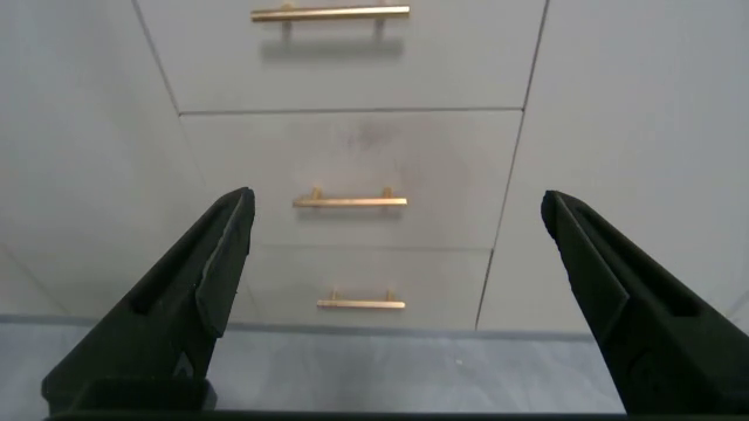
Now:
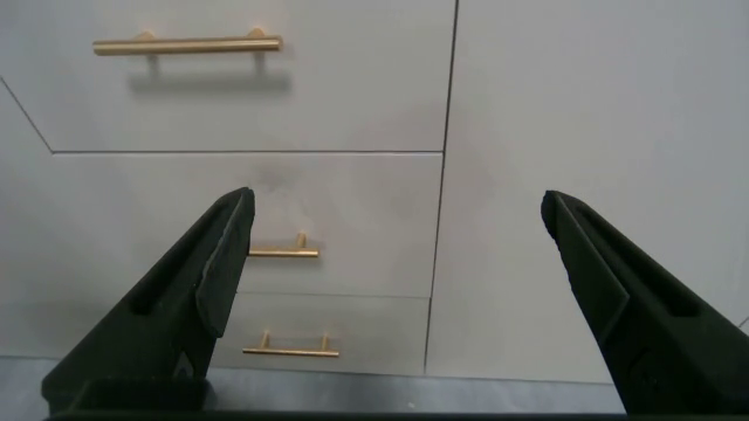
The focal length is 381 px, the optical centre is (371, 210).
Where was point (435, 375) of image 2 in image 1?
[485, 331]
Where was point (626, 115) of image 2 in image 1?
[684, 72]
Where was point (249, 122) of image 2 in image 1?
[360, 83]
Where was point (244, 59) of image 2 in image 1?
[366, 26]
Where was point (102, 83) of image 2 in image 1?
[240, 49]
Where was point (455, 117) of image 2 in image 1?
[538, 76]
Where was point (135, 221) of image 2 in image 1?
[238, 179]
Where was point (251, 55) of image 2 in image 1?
[373, 23]
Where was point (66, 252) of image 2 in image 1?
[167, 211]
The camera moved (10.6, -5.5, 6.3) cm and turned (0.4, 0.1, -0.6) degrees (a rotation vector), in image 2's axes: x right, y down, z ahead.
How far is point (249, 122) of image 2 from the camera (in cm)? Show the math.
Same point in image 1: (360, 83)
Lens distortion: small
Corrected for the turn = (360, 83) rotated by (-0.4, -0.1, 0.6) degrees = (361, 86)
Shift in x = 361 - 249 = 112 px
Pixels from centre = 361 - 371 = -10 px
Depth = (focal length × move right - pixels from centre × move ahead) / shift = (381 × 10.6 - (-10) × 6.3) / 112 = (4038.6 - (-63)) / 112 = 4101.6 / 112 = 36.6 cm
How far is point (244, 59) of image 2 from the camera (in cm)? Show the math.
Same point in image 1: (366, 26)
Lens distortion: small
Corrected for the turn = (366, 26) rotated by (-0.4, -0.1, 0.6) degrees = (367, 29)
Shift in x = 367 - 244 = 123 px
Pixels from centre = 367 - 371 = -4 px
Depth = (focal length × move right - pixels from centre × move ahead) / shift = (381 × 10.6 - (-4) × 6.3) / 123 = (4038.6 - (-25.2)) / 123 = 4063.8 / 123 = 33.0 cm
